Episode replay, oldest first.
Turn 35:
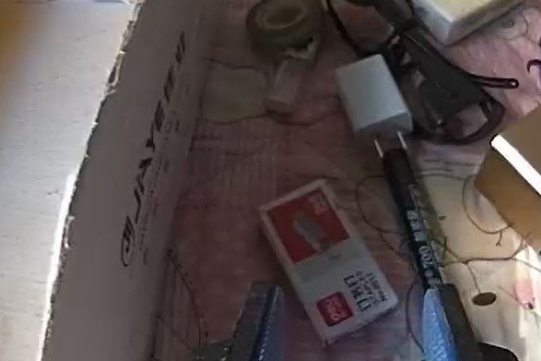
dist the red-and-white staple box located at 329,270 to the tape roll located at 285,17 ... 6.0in.
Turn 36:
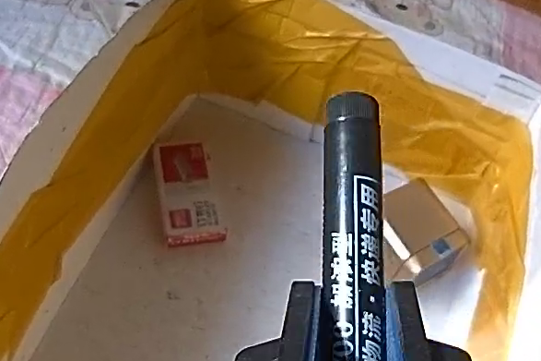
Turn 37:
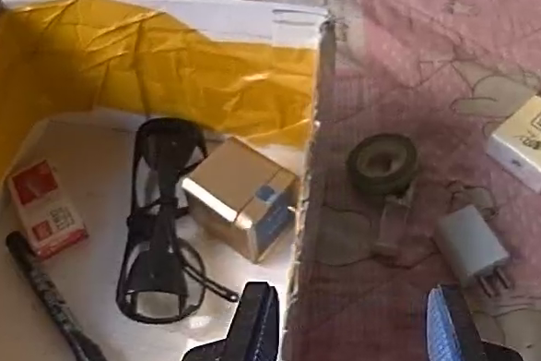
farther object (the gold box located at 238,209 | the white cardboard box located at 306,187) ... The gold box.
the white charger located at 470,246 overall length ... 2.0in.
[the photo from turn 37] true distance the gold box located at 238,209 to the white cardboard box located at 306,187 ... 3.5in.
